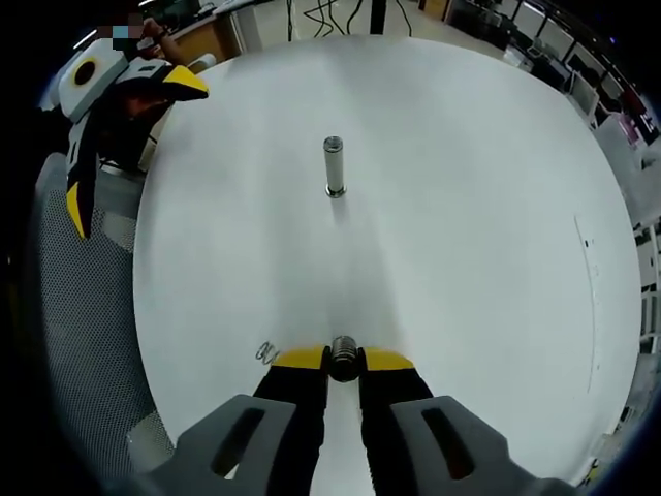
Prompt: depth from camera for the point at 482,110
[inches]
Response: That's 8.3 inches.

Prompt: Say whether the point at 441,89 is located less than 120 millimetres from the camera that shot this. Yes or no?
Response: No

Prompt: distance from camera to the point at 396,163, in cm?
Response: Around 18.3 centimetres.

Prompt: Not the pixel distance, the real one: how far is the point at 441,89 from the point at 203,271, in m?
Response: 0.360 metres

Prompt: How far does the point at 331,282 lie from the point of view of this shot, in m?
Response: The camera is 0.158 metres from the point at 331,282.

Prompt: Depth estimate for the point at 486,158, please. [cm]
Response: Estimated at 18.7 centimetres.

